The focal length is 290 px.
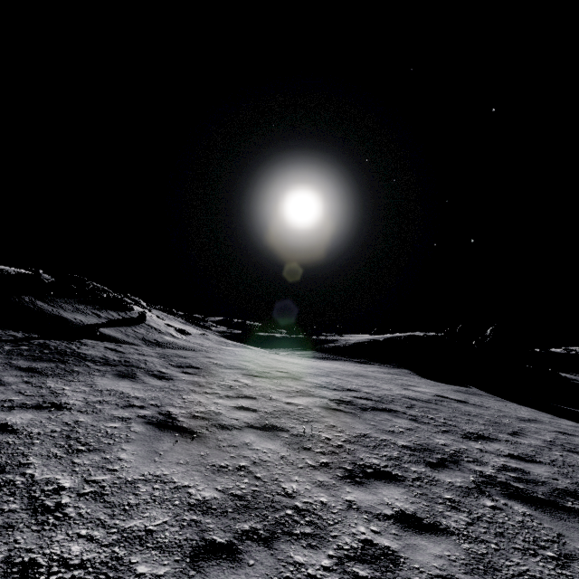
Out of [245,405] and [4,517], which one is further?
[245,405]

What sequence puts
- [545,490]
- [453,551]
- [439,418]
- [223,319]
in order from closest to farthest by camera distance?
[453,551] → [545,490] → [439,418] → [223,319]

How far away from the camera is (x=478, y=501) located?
13.3ft

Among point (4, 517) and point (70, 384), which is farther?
point (70, 384)

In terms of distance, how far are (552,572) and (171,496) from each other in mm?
4029

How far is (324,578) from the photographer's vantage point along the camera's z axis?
2.48 m

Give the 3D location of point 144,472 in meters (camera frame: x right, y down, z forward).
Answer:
(-1.83, 2.31, 3.64)

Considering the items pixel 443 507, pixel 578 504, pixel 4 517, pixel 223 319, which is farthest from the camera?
pixel 223 319

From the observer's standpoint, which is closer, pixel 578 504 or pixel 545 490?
pixel 578 504

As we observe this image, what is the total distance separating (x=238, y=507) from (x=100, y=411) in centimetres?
367

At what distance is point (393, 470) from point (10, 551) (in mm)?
4606

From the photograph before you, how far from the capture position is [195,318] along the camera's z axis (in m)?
50.8

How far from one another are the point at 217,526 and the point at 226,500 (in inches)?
16.3

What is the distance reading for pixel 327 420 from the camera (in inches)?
262

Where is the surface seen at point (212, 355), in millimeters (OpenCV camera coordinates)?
(-4087, 3466, 15297)

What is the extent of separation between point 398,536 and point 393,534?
5cm

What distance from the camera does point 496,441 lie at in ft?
22.2

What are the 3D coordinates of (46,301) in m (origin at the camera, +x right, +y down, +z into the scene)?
(-13.03, 0.66, 15.53)

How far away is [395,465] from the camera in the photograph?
4.82 m

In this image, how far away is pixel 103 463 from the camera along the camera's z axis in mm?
3717

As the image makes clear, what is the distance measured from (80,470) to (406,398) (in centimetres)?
933

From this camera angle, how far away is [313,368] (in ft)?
47.6

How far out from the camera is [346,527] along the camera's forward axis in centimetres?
315
